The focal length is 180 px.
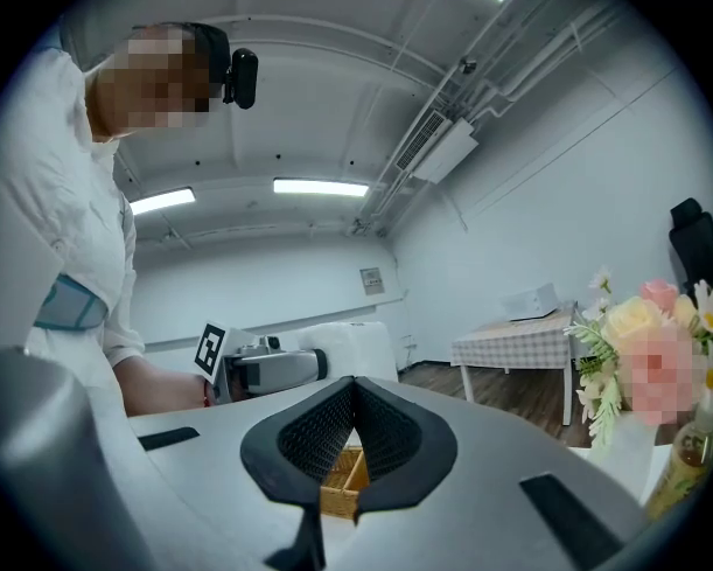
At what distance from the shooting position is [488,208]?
1903 mm

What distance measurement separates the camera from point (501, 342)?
1.069 m

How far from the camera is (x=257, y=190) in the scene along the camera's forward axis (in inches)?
87.87

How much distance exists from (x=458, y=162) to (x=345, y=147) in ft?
5.058

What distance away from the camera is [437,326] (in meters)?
3.000

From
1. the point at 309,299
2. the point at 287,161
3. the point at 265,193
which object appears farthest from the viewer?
the point at 309,299

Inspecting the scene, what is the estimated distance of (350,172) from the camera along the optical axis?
2.490 metres

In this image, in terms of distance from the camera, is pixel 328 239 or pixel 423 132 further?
pixel 328 239

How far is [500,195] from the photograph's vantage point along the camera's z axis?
171.7cm

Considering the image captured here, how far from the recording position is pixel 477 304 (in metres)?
2.233

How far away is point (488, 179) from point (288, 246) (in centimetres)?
334.0

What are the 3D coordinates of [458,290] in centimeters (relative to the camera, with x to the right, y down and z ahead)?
(157.3, 6.9, 252.8)

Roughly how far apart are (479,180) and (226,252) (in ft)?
13.489

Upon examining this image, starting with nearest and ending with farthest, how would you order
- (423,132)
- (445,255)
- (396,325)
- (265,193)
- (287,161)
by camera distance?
(423,132), (287,161), (265,193), (445,255), (396,325)

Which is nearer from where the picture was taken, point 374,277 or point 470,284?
point 470,284

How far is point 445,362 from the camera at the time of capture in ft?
9.360

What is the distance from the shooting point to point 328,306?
123.68 inches

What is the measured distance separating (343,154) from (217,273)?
276.6 cm

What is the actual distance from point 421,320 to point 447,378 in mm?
1239

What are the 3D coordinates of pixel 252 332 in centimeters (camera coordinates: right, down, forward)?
(-169.6, 76.1, 259.3)

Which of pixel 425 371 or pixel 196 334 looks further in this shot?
pixel 425 371

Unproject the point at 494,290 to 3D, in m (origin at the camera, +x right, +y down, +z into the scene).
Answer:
(1.806, 0.056, 1.987)

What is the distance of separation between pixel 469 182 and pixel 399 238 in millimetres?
1778
